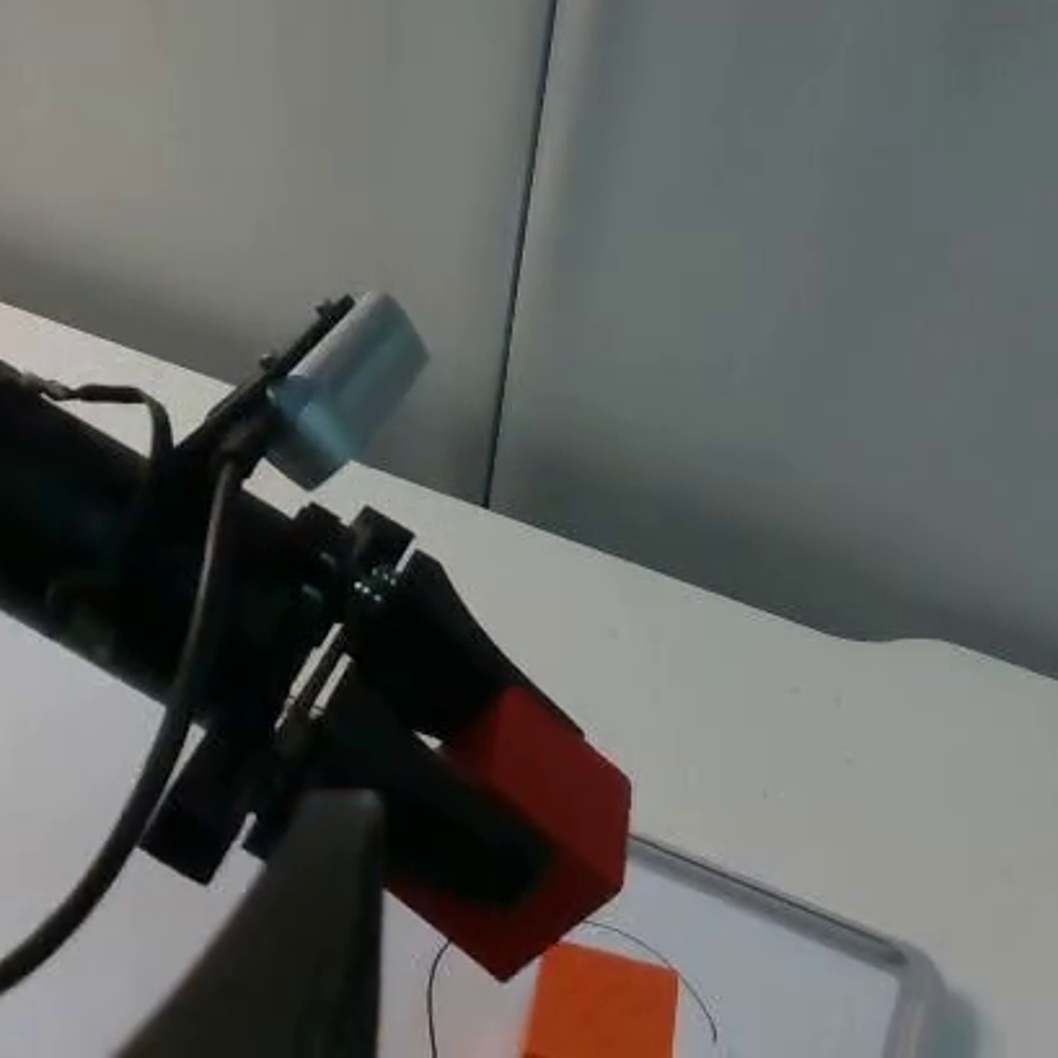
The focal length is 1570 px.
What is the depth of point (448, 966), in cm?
60.8
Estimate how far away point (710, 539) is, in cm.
89.1
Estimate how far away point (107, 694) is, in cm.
70.8
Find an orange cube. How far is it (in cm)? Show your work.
Position in the image: (604, 1004)
Edge pixels: (534, 1001), (676, 1001)
Apparent span = 676 - 534 = 142 px
Physical span ≈ 4.8 cm
Distance from the camera = focal length * physical span / apparent span = 1570 * 4.8 / 142 = 53.1 cm
